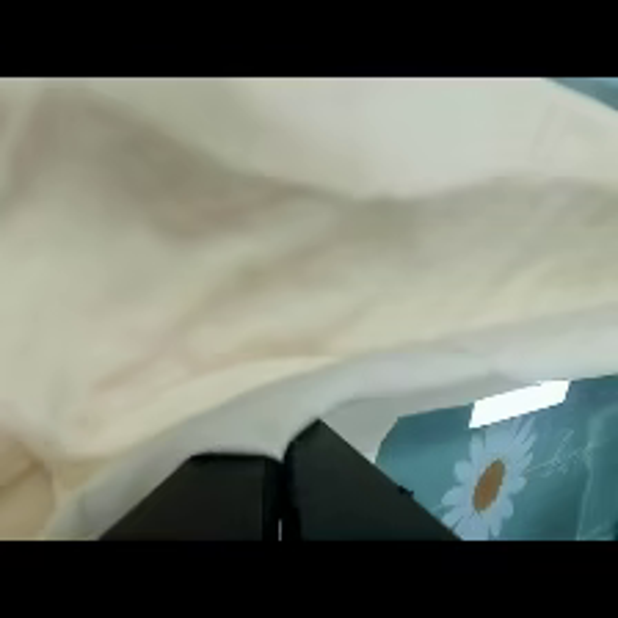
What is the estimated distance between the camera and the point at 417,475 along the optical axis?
1.303 ft

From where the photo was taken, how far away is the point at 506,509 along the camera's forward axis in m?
0.487

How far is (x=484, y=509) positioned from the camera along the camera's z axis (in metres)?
0.464

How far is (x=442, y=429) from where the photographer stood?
0.401m

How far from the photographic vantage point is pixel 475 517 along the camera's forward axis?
18.08 inches

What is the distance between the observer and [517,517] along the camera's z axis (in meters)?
0.504
